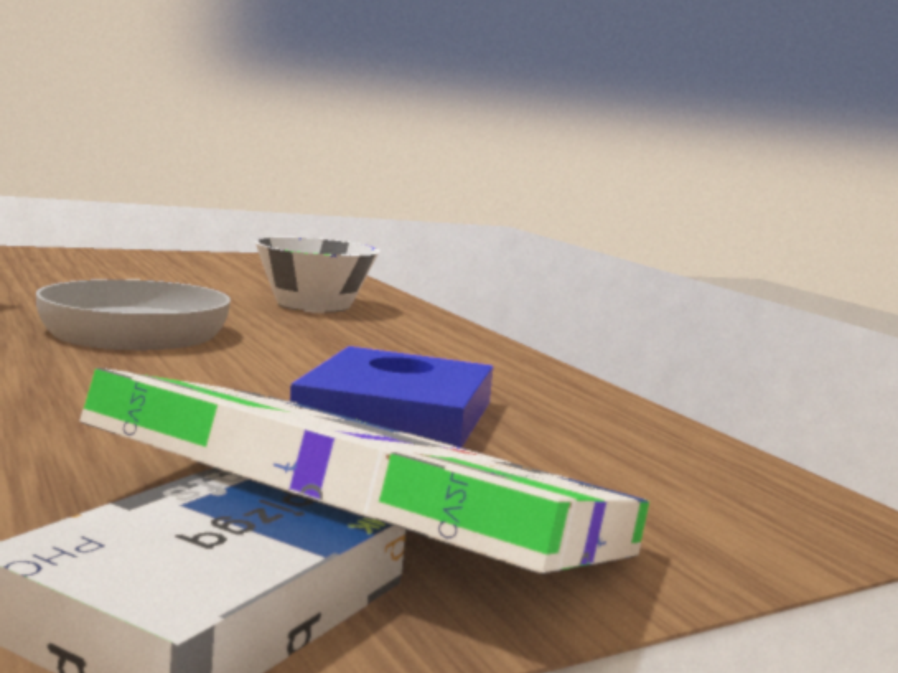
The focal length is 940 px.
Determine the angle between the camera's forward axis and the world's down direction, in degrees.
78°

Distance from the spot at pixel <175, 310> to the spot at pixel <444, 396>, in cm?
23.6 cm

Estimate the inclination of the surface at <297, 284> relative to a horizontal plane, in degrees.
66°

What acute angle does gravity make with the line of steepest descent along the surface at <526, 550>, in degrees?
17°

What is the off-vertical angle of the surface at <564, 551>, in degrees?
0°

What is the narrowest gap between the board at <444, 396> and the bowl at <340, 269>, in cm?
15.0 cm

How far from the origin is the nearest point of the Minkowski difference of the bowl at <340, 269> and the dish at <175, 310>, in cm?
5.8 cm

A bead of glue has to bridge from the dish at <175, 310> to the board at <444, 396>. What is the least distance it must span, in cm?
8.7 cm

